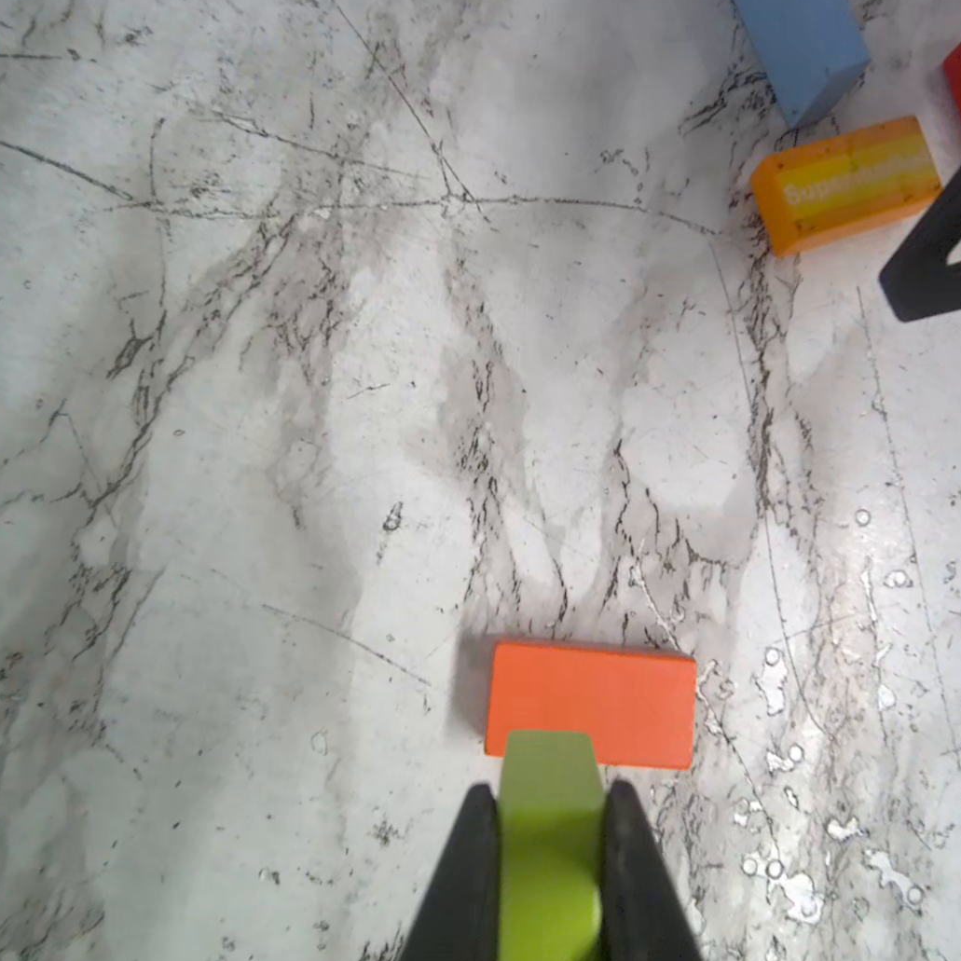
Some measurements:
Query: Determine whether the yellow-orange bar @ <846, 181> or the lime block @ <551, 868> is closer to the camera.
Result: The lime block.
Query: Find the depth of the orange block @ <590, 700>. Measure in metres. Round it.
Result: 0.18 metres.
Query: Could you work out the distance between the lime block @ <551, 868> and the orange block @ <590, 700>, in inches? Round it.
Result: 4 inches.
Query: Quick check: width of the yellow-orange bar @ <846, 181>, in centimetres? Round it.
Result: 3 centimetres.
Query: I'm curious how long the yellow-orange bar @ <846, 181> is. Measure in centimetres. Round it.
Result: 6 centimetres.
